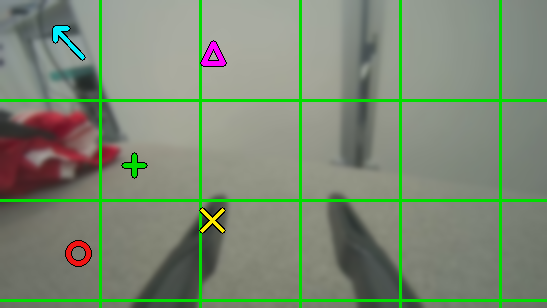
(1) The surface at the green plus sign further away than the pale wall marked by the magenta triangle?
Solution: no
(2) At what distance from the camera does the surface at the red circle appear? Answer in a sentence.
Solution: From where the picture was taken, the surface at the red circle is about 19.4 cm away.
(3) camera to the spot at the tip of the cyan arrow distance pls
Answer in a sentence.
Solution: The depth at the spot at the tip of the cyan arrow is 119.1 cm.
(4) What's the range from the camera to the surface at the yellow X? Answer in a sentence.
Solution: Seen from the camera, the surface at the yellow X lies at a depth of 8.6 cm.
